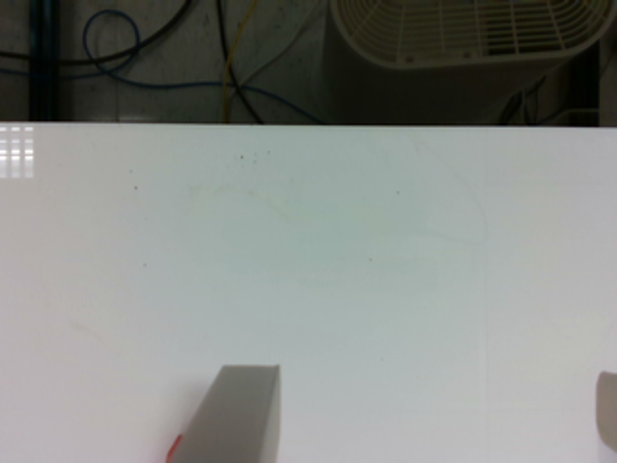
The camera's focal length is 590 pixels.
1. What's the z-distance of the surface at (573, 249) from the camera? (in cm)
Approximately 31.4 cm.
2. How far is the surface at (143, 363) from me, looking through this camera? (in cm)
Roughly 31.0 cm from the viewpoint.
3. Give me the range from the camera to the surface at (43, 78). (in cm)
Around 124.8 cm.
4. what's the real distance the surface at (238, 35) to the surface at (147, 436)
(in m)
Around 1.074 m.
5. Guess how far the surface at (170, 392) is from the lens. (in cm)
Somewhere near 31.1 cm.
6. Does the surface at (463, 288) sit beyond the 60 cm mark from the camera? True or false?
False
